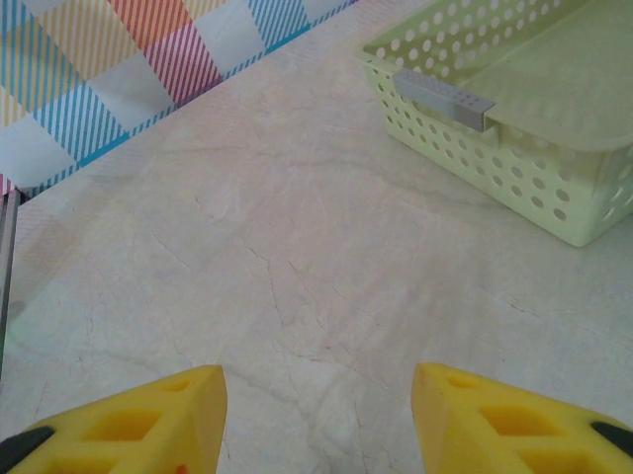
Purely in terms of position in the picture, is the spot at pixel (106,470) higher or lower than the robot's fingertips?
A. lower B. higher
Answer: A.
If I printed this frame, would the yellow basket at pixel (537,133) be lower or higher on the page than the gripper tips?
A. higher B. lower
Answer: A.
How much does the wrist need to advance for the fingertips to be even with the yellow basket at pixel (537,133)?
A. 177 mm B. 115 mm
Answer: B.
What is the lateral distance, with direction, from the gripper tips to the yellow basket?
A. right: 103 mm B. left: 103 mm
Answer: A.
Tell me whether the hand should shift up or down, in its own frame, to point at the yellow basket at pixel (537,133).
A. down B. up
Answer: B.
